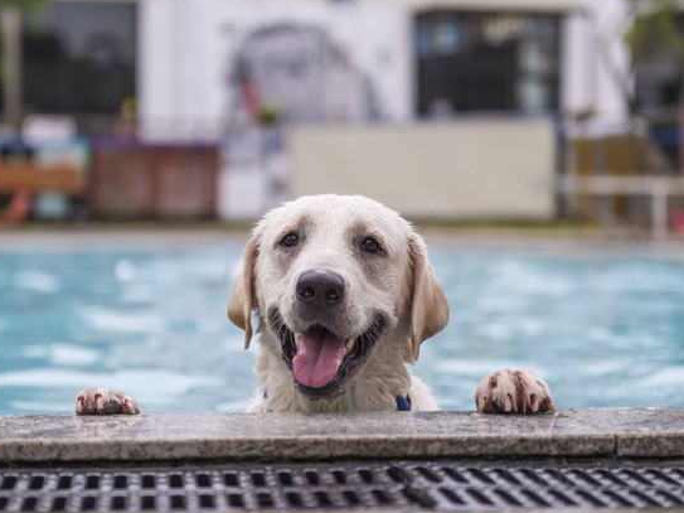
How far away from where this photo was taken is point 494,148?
21.2 m

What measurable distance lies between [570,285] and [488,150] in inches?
319

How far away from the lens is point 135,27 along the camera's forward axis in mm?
26412

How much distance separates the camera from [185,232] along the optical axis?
1880 cm

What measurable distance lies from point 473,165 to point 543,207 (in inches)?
56.3

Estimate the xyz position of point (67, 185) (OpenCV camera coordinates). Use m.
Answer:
(-4.76, -1.22, 20.99)

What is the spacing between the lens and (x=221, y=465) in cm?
345

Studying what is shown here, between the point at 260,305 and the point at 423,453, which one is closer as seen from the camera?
the point at 423,453

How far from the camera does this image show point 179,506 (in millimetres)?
3065

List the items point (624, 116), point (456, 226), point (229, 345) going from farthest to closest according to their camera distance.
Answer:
point (624, 116), point (456, 226), point (229, 345)

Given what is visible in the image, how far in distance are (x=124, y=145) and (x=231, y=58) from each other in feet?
17.3

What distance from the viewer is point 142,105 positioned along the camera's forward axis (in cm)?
2637

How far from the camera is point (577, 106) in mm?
29587

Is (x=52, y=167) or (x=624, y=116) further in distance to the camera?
(x=624, y=116)

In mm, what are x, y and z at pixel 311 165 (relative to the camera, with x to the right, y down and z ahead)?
(-548, -1644, 22008)

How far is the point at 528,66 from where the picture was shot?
94.8 ft

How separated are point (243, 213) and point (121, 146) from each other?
2610 millimetres

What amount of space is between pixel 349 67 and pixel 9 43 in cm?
744

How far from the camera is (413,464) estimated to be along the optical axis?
3.47 meters

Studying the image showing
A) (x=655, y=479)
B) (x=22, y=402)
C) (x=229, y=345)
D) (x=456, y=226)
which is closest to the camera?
(x=655, y=479)

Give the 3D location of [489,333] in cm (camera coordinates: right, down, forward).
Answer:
(125, 65, 1028)

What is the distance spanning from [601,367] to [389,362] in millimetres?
4443

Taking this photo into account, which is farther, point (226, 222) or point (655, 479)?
point (226, 222)
